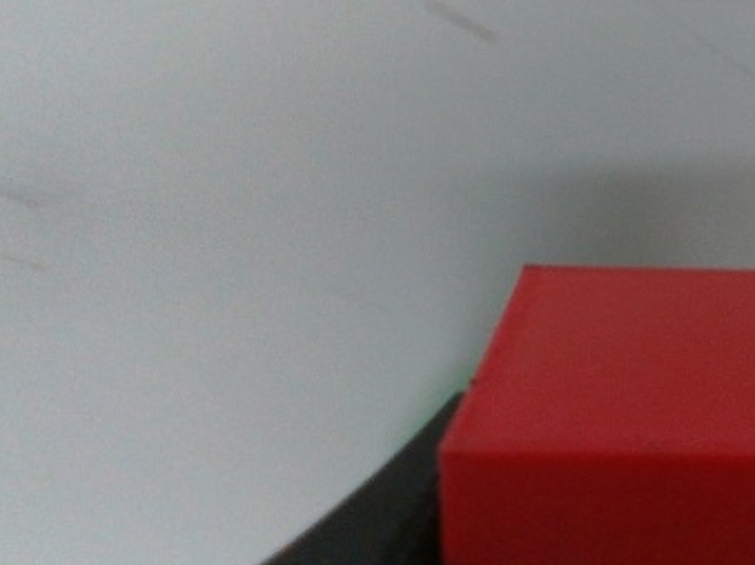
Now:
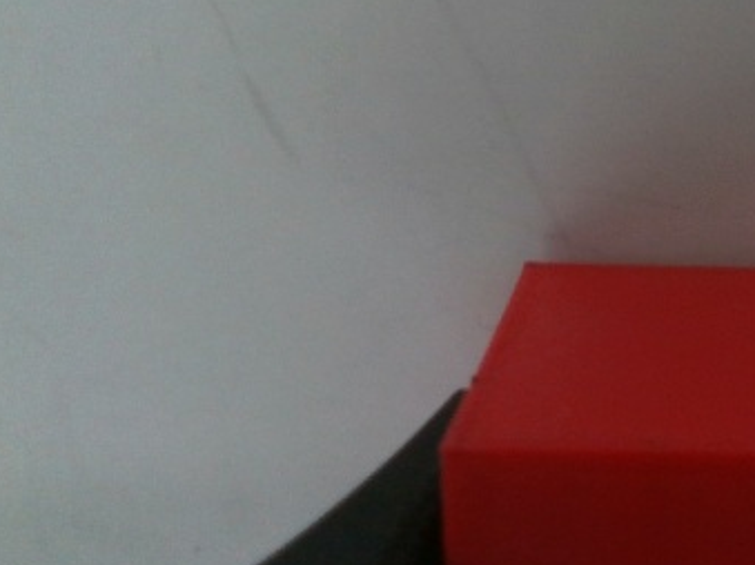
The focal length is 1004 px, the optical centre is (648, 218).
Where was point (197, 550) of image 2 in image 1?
out of view
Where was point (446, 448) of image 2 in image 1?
on the gripper
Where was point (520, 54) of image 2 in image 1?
out of view
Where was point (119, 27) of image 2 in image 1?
out of view
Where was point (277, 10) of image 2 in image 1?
out of view
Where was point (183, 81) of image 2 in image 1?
out of view
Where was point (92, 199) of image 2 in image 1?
out of view
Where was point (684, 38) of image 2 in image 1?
out of view
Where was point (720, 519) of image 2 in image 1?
moved
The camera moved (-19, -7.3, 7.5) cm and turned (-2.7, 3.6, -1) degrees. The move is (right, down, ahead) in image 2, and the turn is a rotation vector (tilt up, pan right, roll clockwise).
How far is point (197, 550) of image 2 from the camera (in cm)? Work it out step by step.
Same point in image 1: out of view, so can't triangulate
Estimated depth ≈ 12.7 cm
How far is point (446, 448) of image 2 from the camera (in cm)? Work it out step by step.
Same point in image 1: it moves with the camera, so can't triangulate
Estimated depth ≈ 8.2 cm
